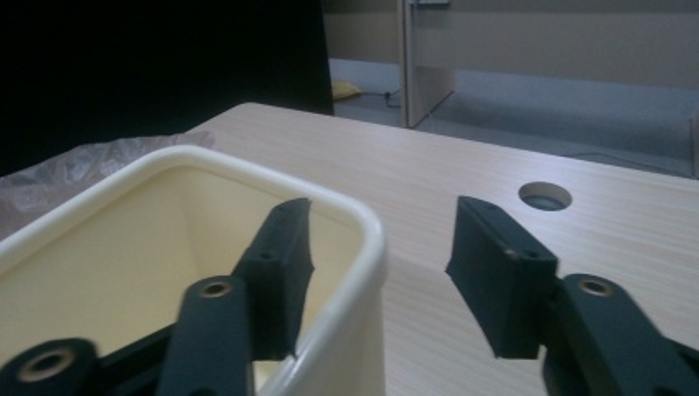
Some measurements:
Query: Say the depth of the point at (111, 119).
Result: 95.7 centimeters from the camera.
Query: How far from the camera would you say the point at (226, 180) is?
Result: It's about 19.4 centimeters away.
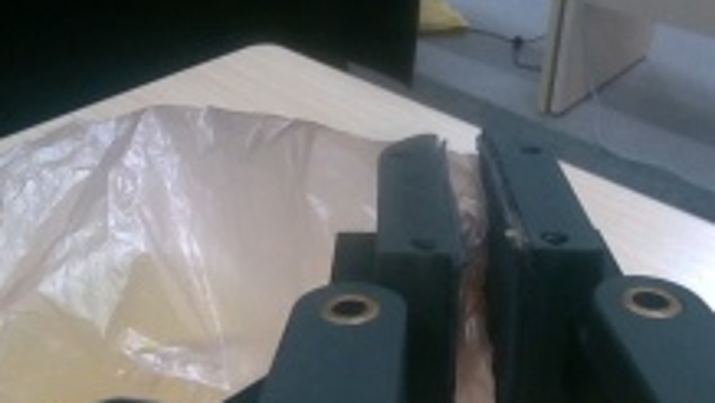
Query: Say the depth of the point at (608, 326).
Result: 6.7 centimeters from the camera.
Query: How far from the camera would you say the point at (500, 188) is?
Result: It's about 9.0 centimeters away.
